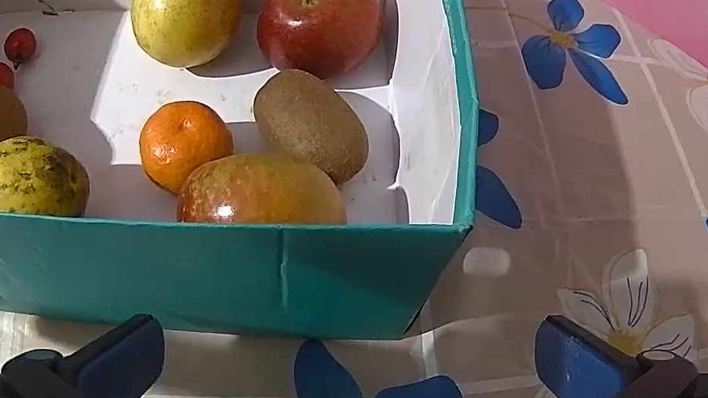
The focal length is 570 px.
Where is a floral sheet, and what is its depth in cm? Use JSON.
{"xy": [643, 203], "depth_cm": 30.8}
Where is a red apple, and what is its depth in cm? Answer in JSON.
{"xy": [321, 21], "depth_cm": 29.0}
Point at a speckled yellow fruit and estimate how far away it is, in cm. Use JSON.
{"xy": [189, 4], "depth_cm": 27.7}
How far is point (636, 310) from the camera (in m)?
0.271
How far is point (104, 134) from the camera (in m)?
0.290
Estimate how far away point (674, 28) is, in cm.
38.1
